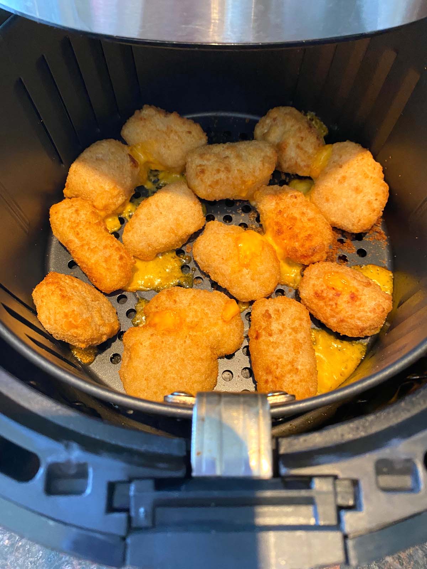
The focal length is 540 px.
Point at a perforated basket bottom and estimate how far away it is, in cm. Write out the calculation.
Position in the image: (231, 216)
Edges: (72, 358), (382, 224)
Size in the image = √((382 - 72)² + (358 - 224)²) = 338 px
True size ≈ 19.0 cm
Depth = focal length · true size / size in the image = 540 · 19.0 / 338 = 30.4 cm
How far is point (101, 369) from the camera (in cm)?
28.4
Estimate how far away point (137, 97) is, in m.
0.318
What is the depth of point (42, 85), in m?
0.270
